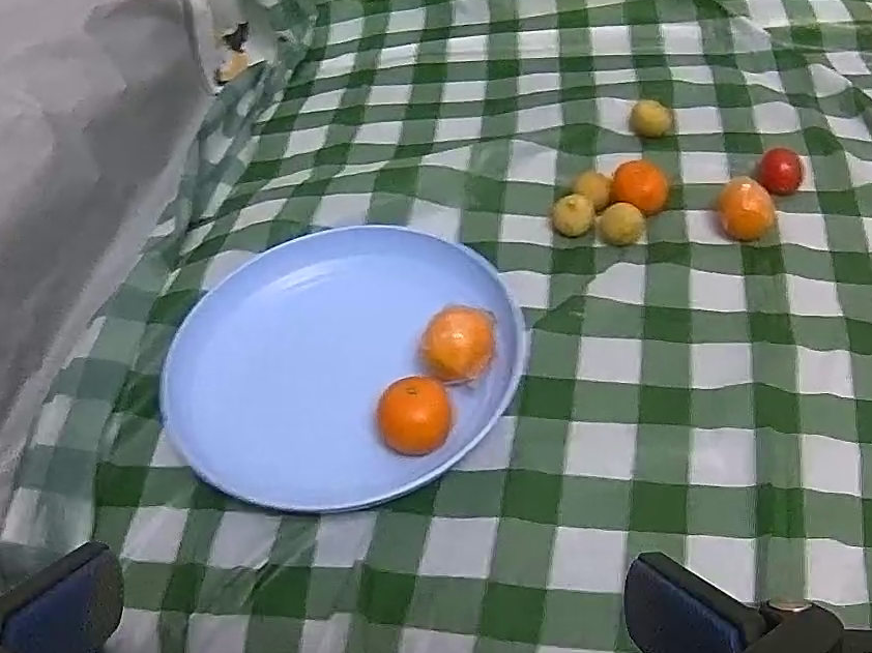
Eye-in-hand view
Disregarding distance from the camera, which is smaller: the blue plate at <320, 321> or the bare orange at <459, 345>?
A: the bare orange
B: the blue plate

A

So if the bare orange at <459, 345> were to go to where the blue plate at <320, 321> is, what's that move in the camera's left/right, up/down and forward/back?
A: right 2.9 inches, up 0.6 inches and forward 2.4 inches
B: left 2.9 inches, up 0.6 inches and forward 2.4 inches

B

